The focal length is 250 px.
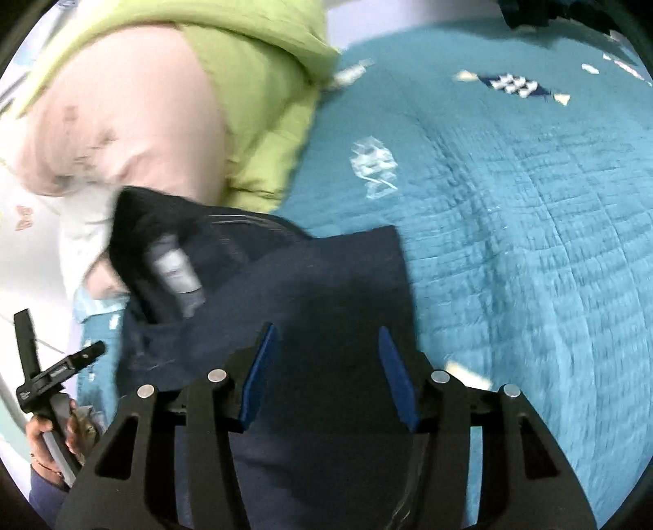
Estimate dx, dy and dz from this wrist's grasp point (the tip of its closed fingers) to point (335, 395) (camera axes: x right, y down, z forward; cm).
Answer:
(0.4, 3.7, 0.0)

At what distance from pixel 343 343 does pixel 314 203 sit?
0.152 meters

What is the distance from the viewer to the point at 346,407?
0.407 feet

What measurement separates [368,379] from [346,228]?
129mm

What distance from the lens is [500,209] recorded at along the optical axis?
0.153 meters

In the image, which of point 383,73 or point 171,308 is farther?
point 383,73

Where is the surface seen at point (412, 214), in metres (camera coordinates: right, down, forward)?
(0.068, -0.042, 0.190)

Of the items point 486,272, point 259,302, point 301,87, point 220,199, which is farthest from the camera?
point 301,87

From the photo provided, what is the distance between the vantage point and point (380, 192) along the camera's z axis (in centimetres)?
21.5

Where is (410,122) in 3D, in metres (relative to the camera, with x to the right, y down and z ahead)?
(0.095, -0.164, 0.240)

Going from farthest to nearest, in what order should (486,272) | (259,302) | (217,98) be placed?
(217,98)
(259,302)
(486,272)

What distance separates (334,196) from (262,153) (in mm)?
109

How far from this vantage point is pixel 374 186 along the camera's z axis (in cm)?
22.1

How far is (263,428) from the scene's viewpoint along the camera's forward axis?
130 millimetres

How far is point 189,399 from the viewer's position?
0.197 feet

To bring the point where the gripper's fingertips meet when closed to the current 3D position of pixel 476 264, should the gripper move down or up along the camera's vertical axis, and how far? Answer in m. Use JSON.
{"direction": "up", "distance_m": 0.037}

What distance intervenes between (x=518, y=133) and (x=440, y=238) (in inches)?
6.03

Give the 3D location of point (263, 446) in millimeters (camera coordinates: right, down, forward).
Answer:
(-40, 114, 124)

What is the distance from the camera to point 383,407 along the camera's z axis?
0.390 ft

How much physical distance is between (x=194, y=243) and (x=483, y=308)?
0.228 m

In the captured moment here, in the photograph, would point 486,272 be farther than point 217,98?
No

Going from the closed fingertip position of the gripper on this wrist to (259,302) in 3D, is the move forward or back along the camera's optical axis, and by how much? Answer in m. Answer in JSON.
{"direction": "forward", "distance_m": 0.045}

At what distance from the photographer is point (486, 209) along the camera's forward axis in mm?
159

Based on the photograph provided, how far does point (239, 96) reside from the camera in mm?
220

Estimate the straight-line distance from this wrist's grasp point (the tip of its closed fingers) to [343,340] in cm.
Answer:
2.1

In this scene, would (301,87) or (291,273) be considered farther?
(301,87)

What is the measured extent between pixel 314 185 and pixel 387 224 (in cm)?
10.4
